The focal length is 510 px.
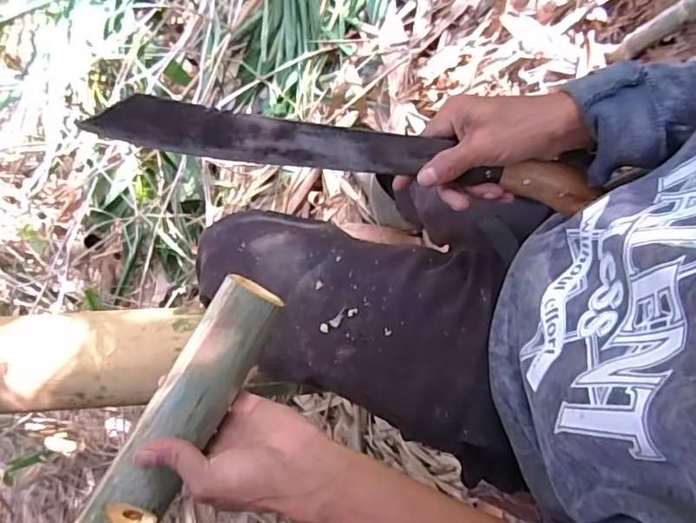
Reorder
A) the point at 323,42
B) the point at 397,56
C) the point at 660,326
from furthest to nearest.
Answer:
1. the point at 323,42
2. the point at 397,56
3. the point at 660,326

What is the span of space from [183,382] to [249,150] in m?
0.187

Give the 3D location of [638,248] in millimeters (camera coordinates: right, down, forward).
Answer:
(171, -8, 301)

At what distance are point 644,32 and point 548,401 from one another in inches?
33.00

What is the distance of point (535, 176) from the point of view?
0.417 meters

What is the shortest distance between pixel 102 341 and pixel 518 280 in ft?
1.315

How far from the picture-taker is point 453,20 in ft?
3.813

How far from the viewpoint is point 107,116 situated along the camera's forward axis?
0.400m

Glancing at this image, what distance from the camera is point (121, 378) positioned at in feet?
1.660

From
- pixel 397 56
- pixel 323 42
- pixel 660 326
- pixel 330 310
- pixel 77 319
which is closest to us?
pixel 660 326

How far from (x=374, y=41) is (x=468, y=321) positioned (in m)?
0.890

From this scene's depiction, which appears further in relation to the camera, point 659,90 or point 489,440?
point 489,440

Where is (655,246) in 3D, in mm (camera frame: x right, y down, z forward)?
(172, -9, 287)

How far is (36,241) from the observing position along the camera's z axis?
166.0 cm

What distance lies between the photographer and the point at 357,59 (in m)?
1.166

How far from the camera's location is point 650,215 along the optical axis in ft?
1.084

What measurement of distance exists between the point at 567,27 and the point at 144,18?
1231 millimetres

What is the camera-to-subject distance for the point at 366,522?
321 millimetres

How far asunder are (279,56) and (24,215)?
1075 millimetres

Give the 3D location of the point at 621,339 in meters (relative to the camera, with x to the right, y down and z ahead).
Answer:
(0.160, 0.045, 0.299)

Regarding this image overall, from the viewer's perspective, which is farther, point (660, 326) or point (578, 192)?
point (578, 192)

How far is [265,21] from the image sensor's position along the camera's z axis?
133.2cm

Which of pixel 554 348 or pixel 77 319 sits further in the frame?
pixel 77 319
